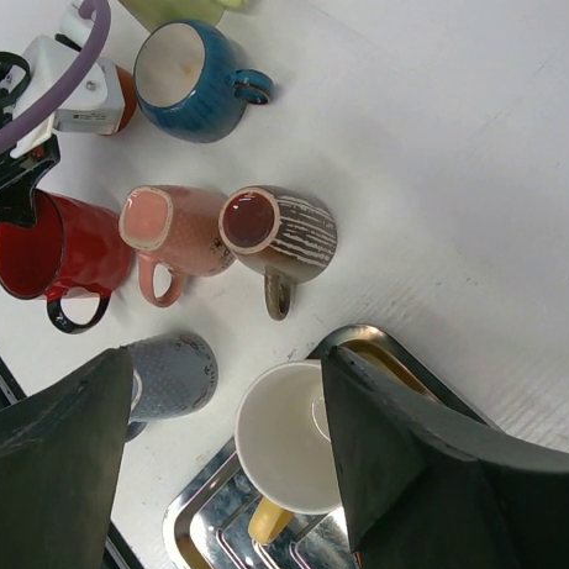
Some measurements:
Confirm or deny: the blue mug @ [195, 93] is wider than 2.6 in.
yes
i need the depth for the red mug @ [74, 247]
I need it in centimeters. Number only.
36.8
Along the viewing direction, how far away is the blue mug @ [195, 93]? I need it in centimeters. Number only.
34.5
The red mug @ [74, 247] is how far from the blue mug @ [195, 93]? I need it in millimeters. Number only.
145
